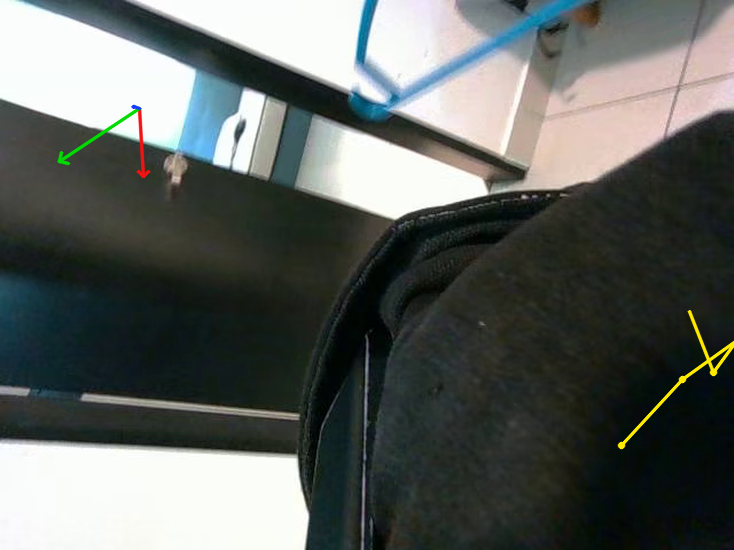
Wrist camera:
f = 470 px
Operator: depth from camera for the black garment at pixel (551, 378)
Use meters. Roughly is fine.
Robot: 0.07 metres.
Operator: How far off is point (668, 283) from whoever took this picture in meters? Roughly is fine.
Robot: 0.06 metres.
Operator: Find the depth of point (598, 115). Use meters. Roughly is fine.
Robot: 1.06 metres.
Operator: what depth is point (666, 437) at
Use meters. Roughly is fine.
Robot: 0.06 metres.
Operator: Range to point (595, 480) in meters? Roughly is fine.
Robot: 0.06 metres.
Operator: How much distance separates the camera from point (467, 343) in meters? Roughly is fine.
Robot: 0.08 metres.
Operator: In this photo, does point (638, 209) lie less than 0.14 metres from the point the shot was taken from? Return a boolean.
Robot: True
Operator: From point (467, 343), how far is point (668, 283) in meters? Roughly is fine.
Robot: 0.03 metres.
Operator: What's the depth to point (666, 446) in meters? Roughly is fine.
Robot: 0.06 metres.
